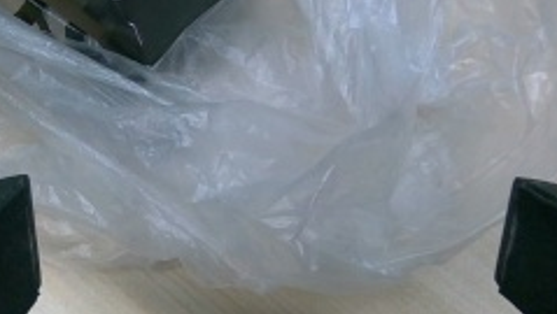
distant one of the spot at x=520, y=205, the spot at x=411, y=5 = The spot at x=411, y=5
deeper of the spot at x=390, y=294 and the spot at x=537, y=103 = The spot at x=537, y=103
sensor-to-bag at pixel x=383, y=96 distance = 169 millimetres
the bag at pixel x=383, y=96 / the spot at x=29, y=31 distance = 113 millimetres
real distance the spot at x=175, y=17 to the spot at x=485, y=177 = 106 millimetres
